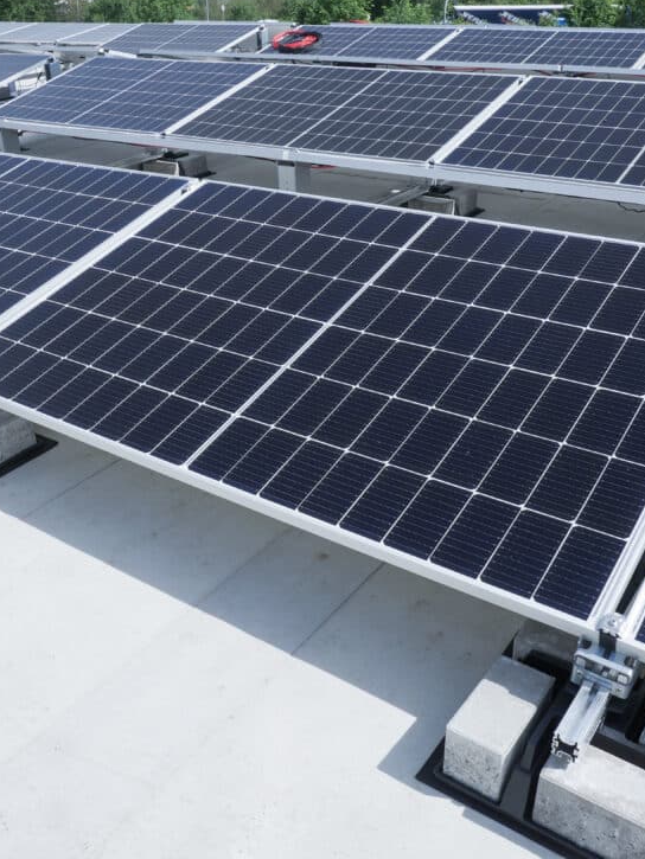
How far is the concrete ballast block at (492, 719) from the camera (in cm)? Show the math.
Edge pixels: (520, 662), (461, 785)
Actual size ~ 22.6 cm
Size in pixels = sqrt((520 - 461)**2 + (785 - 662)**2) = 136 px
Focal length ~ 840 px
Depth = focal length * actual size / size in pixels = 840 * 22.6 / 136 = 139.6 cm
